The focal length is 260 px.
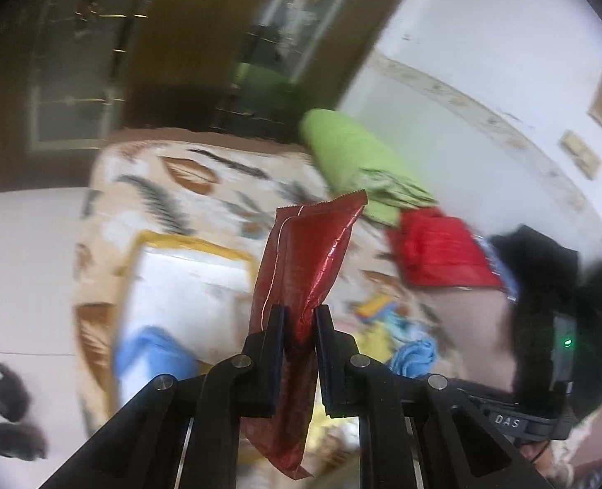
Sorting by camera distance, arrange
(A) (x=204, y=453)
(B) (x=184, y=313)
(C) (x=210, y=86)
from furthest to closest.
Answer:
(C) (x=210, y=86) > (B) (x=184, y=313) > (A) (x=204, y=453)

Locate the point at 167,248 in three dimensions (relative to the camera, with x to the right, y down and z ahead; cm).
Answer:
(-19.5, 0.5, 33.8)

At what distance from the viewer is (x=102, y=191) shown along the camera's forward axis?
383 mm

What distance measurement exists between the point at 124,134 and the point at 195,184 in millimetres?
333

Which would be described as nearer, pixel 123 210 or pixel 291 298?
pixel 291 298

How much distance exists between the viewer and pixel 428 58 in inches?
31.79

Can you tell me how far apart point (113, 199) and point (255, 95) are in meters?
0.844

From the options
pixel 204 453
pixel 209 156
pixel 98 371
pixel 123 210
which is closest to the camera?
pixel 204 453

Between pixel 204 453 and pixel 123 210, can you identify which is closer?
pixel 204 453

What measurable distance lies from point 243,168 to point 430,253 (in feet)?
1.708

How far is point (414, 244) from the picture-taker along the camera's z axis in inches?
23.67

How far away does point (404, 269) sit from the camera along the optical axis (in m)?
0.604

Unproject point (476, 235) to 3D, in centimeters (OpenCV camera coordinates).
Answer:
(48.1, -2.9, 57.9)

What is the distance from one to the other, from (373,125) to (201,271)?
1088mm

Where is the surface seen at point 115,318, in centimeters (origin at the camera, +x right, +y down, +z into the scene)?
(-20.5, 8.1, 22.0)

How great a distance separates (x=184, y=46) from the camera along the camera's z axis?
66.1cm

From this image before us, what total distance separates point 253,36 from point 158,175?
0.743 metres

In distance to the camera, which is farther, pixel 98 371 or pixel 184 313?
pixel 184 313

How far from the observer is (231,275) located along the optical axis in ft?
1.252

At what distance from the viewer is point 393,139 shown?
1.028 metres

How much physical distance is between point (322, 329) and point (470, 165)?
0.946 m

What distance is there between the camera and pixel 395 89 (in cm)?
97.7

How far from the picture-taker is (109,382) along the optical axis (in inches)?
6.88
